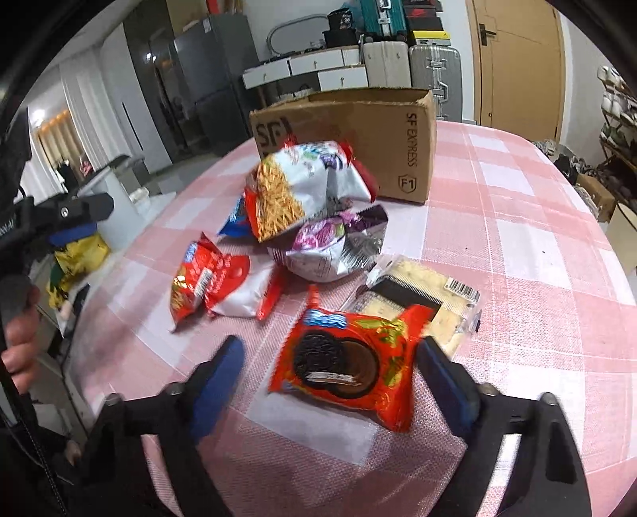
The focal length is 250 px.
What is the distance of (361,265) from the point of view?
16.6 centimetres

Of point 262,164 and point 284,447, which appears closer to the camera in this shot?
point 284,447

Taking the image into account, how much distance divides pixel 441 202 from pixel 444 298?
13.4 centimetres

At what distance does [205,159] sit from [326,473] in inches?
112.43

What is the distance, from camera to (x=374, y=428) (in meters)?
0.110

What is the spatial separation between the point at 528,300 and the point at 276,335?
18.6 cm

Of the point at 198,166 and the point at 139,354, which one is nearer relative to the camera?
the point at 139,354

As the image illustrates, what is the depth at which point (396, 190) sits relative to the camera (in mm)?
225

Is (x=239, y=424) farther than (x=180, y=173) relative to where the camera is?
No

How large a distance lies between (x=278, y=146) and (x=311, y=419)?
26.4cm

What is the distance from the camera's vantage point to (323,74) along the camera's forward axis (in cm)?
131.0

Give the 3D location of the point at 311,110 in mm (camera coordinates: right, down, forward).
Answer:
(-16, -157, 193)

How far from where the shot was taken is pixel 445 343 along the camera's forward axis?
0.393 feet

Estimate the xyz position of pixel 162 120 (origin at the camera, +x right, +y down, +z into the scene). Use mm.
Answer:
(-1950, -1819, 1911)

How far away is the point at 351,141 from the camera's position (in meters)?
0.203

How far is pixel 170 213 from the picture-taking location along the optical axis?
0.347 meters

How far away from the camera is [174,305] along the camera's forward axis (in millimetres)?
159

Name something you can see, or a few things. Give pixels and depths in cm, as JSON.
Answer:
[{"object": "red cookie packet", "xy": [346, 366], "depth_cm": 10.8}]
